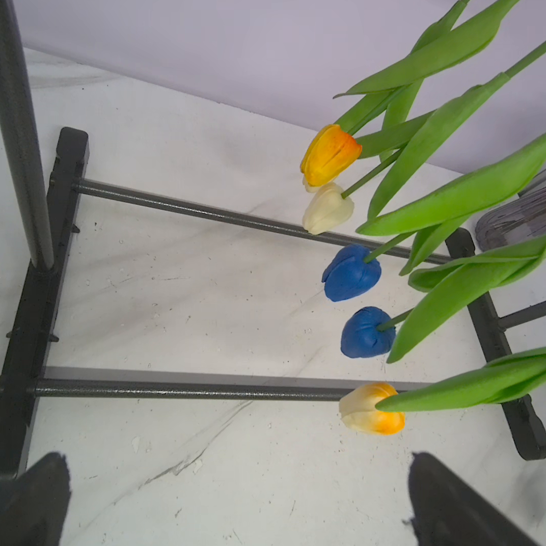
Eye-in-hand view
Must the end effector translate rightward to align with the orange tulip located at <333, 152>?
Yes
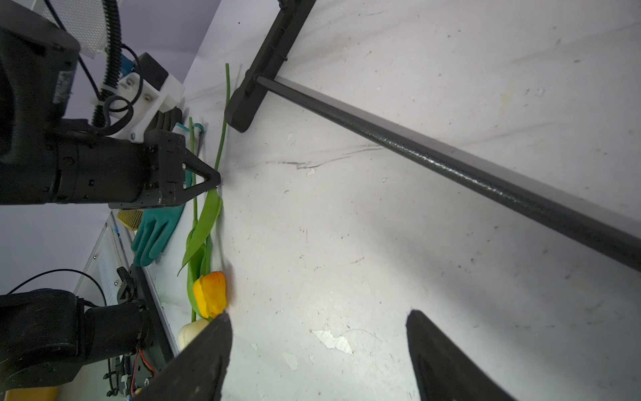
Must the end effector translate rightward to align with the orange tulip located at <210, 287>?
No
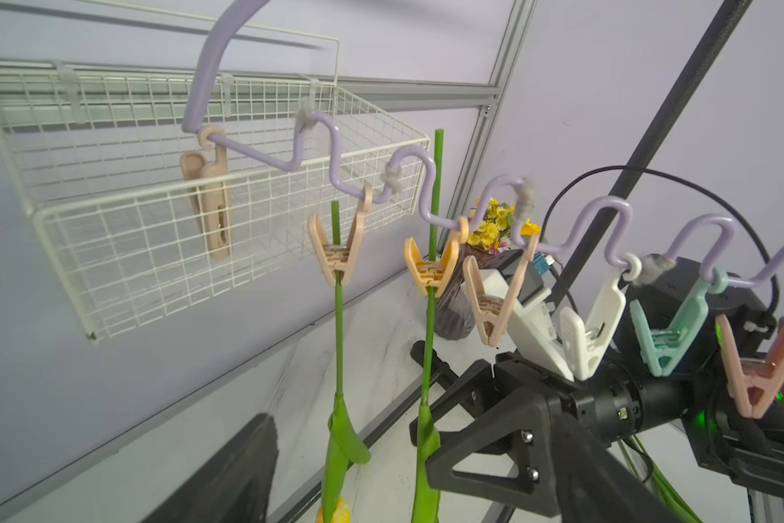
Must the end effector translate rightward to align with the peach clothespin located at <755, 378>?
Yes
